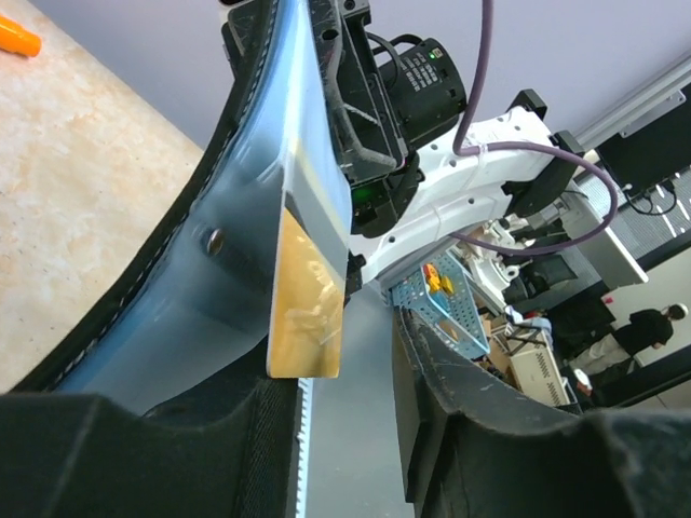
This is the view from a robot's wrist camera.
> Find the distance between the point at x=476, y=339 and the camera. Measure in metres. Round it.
0.96 meters
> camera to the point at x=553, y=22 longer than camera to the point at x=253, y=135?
yes
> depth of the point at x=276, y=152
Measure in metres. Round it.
0.10 meters
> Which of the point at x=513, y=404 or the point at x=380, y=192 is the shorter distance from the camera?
the point at x=513, y=404
